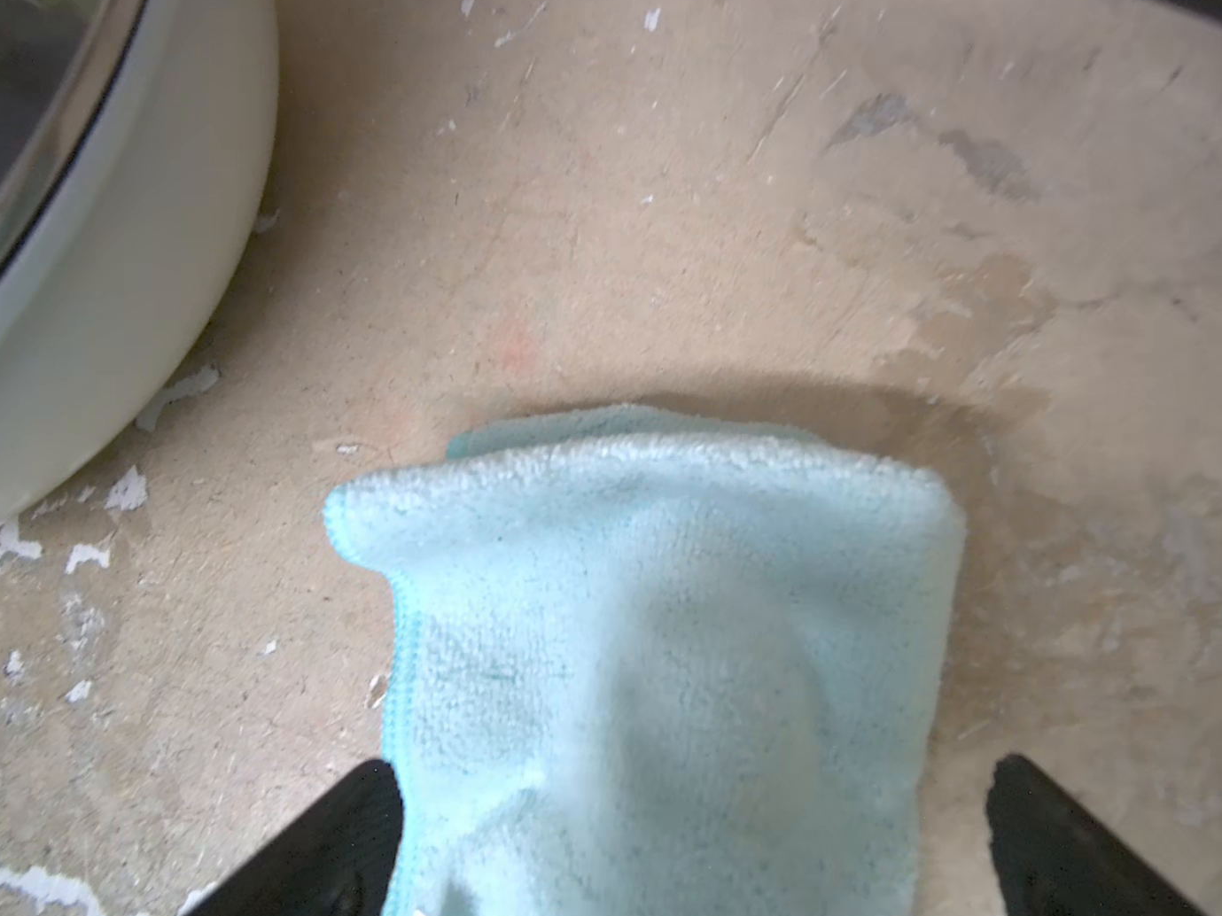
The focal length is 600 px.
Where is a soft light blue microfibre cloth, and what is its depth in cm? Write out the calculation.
Location: (670, 589)
Edges: (386, 695), (936, 695)
Size in the image = 936 − 386 = 550 px
Actual size ≈ 13.6 cm
Distance = focal length × actual size ÷ size in the image = 600 × 13.6 ÷ 550 = 14.8 cm
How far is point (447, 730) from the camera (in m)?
0.15
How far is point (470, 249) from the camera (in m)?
0.20
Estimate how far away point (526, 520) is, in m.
0.14
